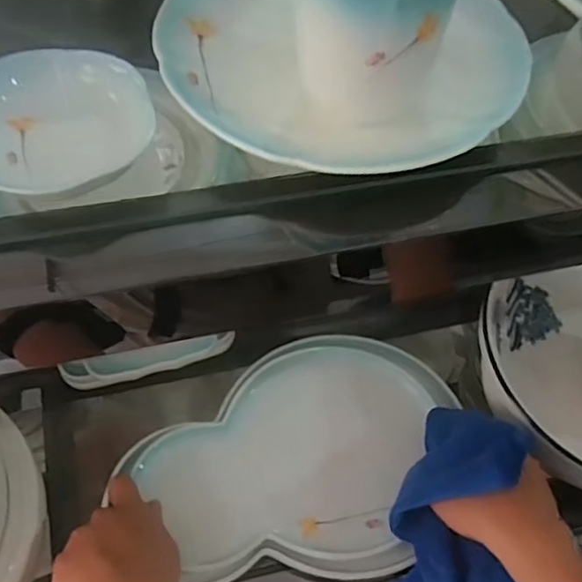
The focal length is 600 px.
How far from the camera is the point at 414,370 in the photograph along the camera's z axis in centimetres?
60.5

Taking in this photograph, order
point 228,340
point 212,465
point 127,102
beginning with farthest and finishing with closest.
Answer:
point 228,340
point 212,465
point 127,102

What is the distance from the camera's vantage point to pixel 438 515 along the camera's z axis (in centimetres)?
46.0

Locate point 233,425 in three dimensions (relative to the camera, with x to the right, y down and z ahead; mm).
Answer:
(-55, 130, 562)

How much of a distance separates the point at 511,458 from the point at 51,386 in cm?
44.1

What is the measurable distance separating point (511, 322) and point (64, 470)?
46.6 centimetres

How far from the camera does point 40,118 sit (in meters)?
0.305

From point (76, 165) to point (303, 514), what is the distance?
358mm

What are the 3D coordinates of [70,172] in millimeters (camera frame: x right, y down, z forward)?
(-101, -52, 287)

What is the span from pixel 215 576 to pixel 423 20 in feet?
1.380

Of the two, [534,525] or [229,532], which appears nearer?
[534,525]

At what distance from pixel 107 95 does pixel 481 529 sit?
370mm

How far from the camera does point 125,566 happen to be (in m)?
0.410

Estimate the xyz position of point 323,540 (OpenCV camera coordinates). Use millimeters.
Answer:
(29, 223, 509)

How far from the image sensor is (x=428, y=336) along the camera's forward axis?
1.145 metres

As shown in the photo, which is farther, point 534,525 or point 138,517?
point 138,517

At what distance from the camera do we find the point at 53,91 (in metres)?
0.306

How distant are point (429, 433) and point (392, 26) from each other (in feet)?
1.231

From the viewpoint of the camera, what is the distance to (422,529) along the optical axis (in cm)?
46.8

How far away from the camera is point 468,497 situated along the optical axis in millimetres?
427

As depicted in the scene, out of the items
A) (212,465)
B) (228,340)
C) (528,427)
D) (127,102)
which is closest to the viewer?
(127,102)

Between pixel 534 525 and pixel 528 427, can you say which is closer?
pixel 534 525

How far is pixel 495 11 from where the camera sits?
35.5cm
